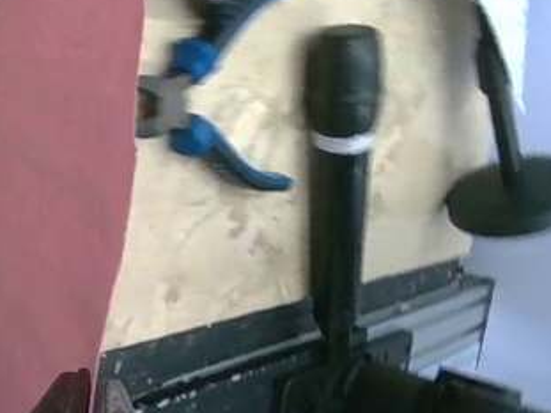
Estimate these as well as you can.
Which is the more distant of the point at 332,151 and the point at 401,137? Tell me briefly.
The point at 401,137 lies farther out.
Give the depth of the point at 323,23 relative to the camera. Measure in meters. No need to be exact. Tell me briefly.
0.50 meters, roughly.
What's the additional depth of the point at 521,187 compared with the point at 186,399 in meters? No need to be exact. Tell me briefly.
By about 0.23 meters.
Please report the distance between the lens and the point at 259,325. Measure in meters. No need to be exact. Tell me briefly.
Close to 0.51 meters.
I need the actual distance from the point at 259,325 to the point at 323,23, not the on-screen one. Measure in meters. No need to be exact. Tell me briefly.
Close to 0.19 meters.
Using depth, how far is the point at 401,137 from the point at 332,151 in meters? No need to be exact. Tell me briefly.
Straight line: 0.15 meters.
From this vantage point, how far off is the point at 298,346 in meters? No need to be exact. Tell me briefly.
0.55 meters, roughly.
